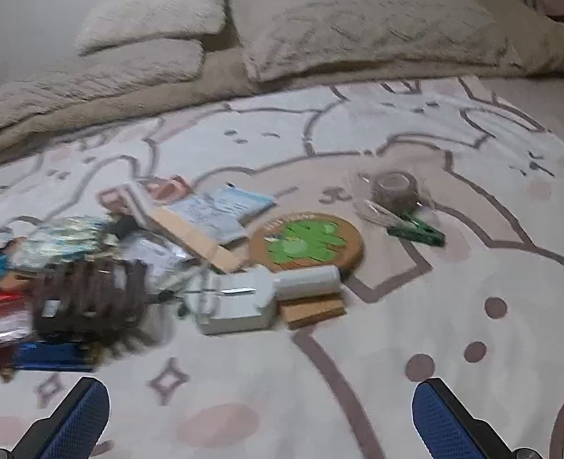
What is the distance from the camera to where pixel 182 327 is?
245 mm

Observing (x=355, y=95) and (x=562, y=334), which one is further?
(x=355, y=95)

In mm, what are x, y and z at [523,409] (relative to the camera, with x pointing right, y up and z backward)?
(146, -99, -157)

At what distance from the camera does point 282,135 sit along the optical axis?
507 millimetres

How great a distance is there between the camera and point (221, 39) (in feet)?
2.716

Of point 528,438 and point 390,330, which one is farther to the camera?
point 390,330

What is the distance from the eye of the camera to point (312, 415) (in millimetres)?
180

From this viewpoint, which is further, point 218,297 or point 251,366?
point 218,297

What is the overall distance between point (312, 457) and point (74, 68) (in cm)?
90.9

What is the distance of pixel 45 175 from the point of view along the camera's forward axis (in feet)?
1.797

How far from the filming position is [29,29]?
0.860 metres

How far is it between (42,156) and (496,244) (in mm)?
799

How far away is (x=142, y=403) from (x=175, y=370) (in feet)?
0.105

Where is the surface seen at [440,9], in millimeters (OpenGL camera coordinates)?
(391, 555, -703)

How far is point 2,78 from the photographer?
3.042 feet

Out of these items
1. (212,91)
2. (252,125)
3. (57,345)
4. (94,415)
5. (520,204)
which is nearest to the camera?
(94,415)

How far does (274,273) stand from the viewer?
9.90 inches

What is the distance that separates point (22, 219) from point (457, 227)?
563 millimetres

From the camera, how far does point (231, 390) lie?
0.199 metres

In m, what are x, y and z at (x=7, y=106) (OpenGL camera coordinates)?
(-0.640, 0.322, -0.634)

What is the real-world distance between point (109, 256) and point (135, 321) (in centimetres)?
8.3

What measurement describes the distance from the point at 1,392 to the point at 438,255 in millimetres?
380

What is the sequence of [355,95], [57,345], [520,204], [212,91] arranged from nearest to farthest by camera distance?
[57,345], [520,204], [355,95], [212,91]
